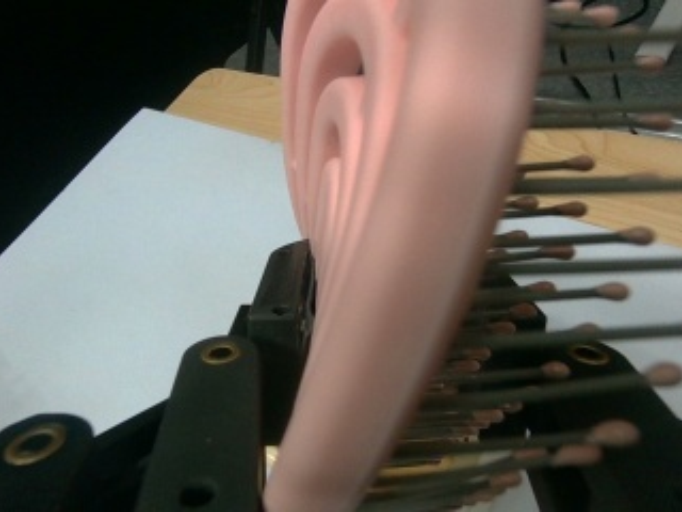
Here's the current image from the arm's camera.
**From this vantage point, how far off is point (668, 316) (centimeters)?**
23.6 centimeters

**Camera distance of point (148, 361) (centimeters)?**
31.7 centimeters

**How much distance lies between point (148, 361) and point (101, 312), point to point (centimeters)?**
7.2 centimeters

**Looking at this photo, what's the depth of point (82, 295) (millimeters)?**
373 millimeters

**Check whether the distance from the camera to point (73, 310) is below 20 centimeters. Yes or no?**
No

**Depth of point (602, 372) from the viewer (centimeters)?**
6.9 centimeters

